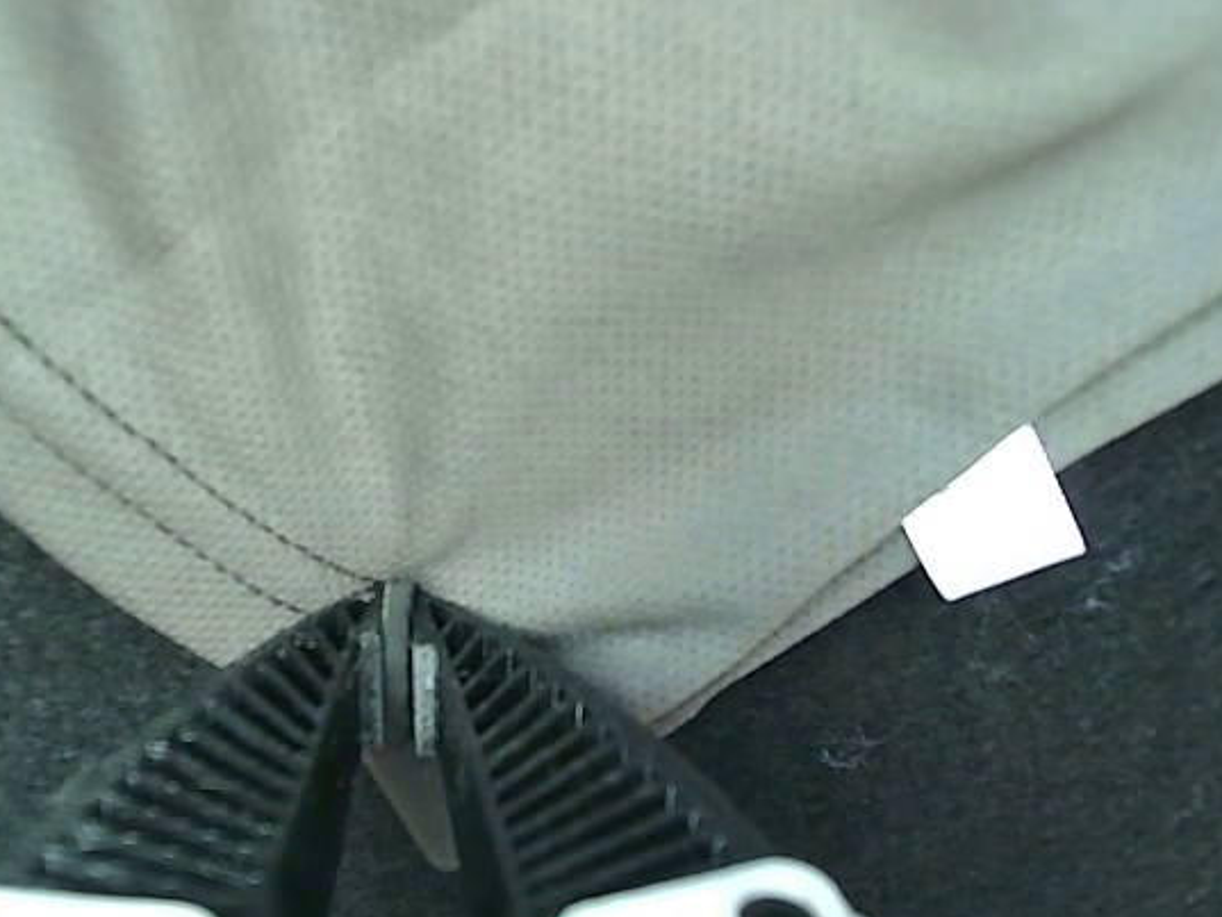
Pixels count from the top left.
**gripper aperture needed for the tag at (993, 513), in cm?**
2.1cm

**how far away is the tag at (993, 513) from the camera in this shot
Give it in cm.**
14.5cm

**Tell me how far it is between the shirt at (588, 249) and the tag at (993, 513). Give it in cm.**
6.8cm

